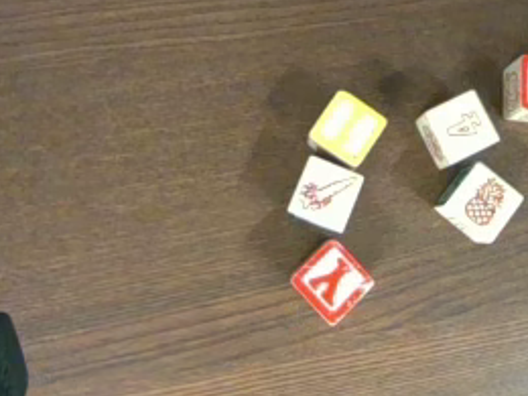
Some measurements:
[INFO] distance camera to the yellow-faced cube: 33.7 cm
[INFO] the yellow-faced cube physical width: 3.0 cm
